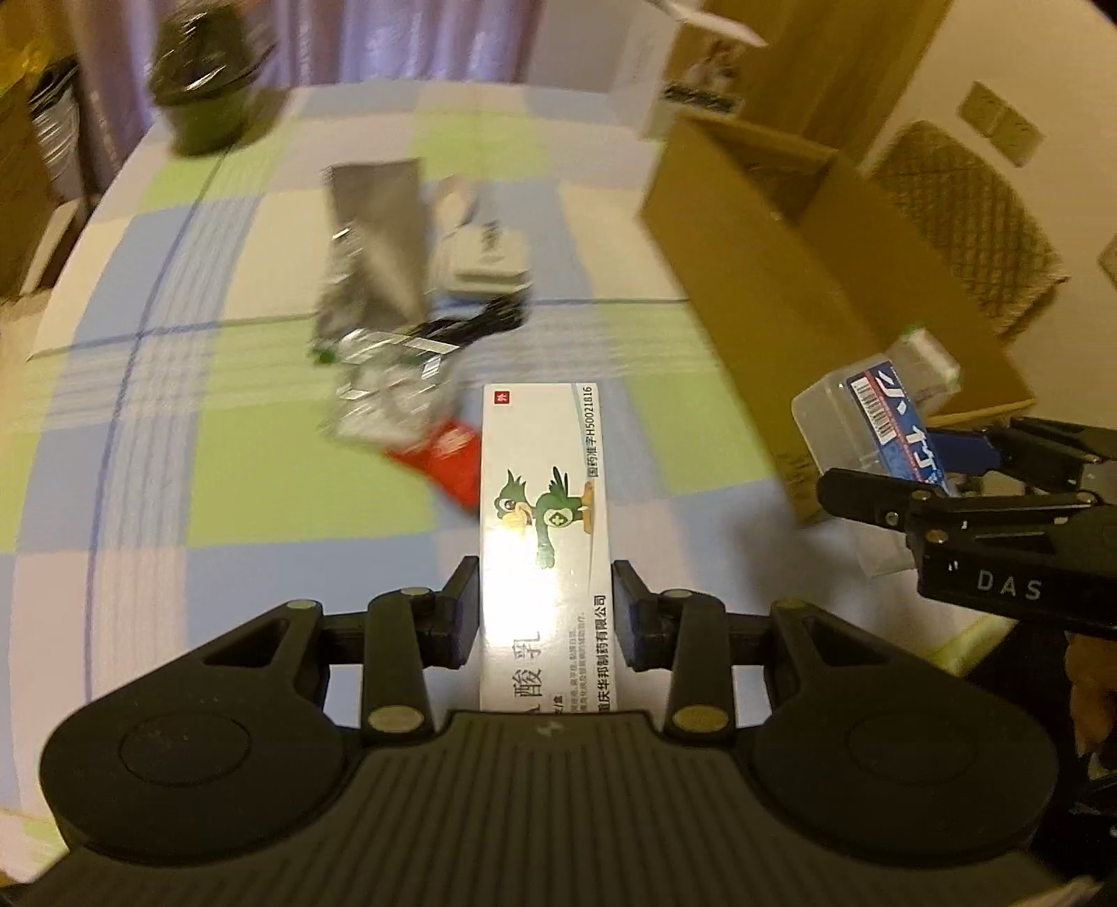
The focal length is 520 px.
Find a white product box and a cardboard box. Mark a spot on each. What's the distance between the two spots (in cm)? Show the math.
White product box: pixel (549, 653), depth ≈ 13.5 cm
Cardboard box: pixel (801, 272), depth ≈ 28.6 cm
Gap across the image ≈ 22.7 cm
Depth gap = 28.6 - 13.5 = 15.1 cm
Straight-line distance = √(gap across the image² + depth gap²) = √(22.7² + 15.1²) = 27.3 cm
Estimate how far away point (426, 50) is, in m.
1.138
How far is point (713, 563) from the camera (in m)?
0.304
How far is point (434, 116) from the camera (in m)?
0.518
